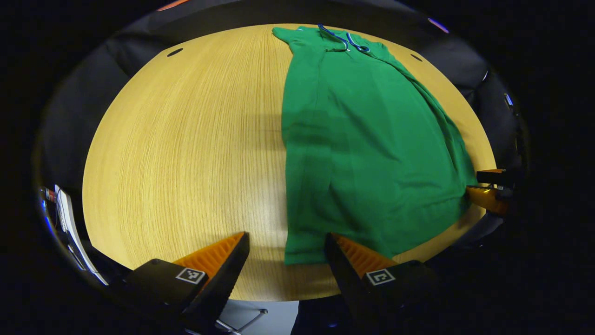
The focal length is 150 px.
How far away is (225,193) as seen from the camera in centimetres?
15.3

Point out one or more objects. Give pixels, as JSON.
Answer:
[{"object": "round wooden table", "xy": [185, 139]}, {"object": "green polo shirt", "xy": [366, 139]}]
